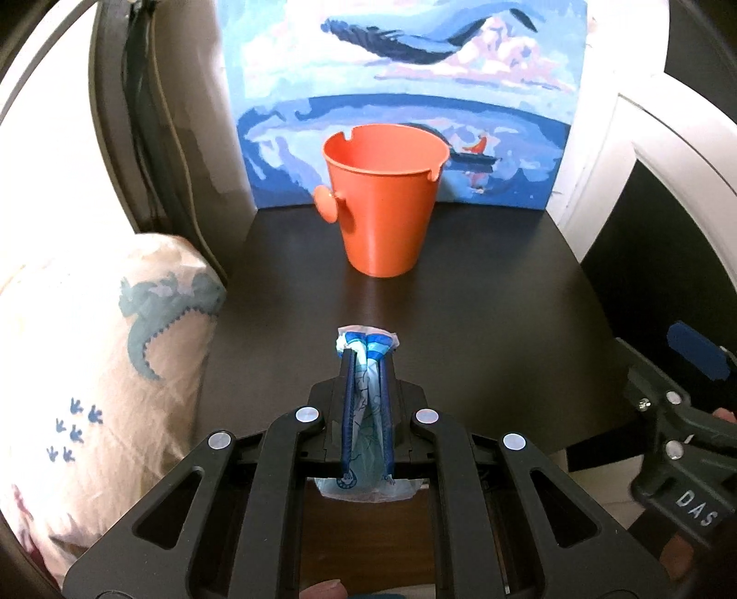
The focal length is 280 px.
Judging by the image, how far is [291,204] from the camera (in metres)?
0.418

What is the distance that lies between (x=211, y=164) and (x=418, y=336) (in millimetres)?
420

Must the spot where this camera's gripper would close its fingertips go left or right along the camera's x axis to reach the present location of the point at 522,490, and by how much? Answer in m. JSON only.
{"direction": "right", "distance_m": 0.037}

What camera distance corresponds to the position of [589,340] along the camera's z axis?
273mm

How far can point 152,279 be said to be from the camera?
26.3 centimetres

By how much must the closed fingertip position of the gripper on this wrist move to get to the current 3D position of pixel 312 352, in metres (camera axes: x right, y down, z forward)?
(-0.054, 0.022, 0.147)

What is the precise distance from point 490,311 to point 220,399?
30.6 centimetres

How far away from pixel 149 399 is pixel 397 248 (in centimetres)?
29.2

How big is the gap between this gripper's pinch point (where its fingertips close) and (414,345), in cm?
15.8

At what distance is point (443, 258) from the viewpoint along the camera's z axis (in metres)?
0.351

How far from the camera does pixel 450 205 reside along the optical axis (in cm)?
41.6

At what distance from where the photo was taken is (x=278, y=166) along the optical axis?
36.7 cm

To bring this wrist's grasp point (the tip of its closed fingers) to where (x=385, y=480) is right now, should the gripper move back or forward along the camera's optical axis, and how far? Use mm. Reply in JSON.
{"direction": "back", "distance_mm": 31}

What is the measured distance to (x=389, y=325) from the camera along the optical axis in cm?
29.5

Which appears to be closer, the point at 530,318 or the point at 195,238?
the point at 530,318

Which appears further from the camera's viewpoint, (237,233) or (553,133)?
(237,233)

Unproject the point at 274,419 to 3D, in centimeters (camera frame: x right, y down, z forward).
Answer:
(-8.6, 11.4, 23.7)

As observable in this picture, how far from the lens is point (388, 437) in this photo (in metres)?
0.076

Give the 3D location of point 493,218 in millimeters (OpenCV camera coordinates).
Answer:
(195, -120, 400)

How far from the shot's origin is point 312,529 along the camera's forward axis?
0.513 metres

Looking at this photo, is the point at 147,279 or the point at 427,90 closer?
the point at 147,279

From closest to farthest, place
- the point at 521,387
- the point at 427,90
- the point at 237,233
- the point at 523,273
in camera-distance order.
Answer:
the point at 521,387 → the point at 427,90 → the point at 523,273 → the point at 237,233

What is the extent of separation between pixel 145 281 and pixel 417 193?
30.6 centimetres

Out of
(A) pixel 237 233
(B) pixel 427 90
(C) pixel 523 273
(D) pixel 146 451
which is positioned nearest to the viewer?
(D) pixel 146 451

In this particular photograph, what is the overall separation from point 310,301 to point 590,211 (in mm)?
512

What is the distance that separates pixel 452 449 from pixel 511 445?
1.8cm

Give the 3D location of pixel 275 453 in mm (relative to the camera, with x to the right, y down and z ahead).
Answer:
(-24, 41, 63)
